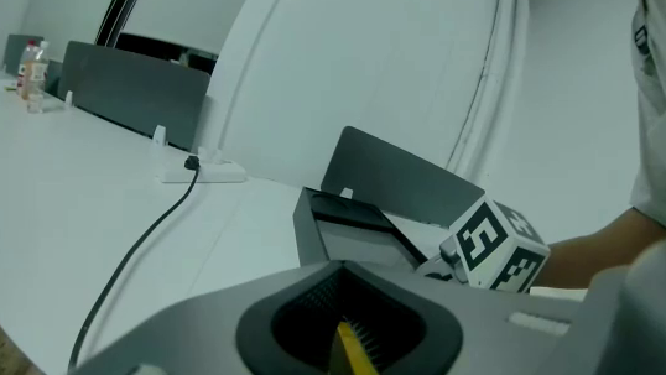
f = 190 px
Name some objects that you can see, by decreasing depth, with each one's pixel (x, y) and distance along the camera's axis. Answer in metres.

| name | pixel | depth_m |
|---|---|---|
| gray desk divider panel | [380, 173] | 0.647 |
| white power strip | [224, 172] | 0.435 |
| black open box | [327, 225] | 0.320 |

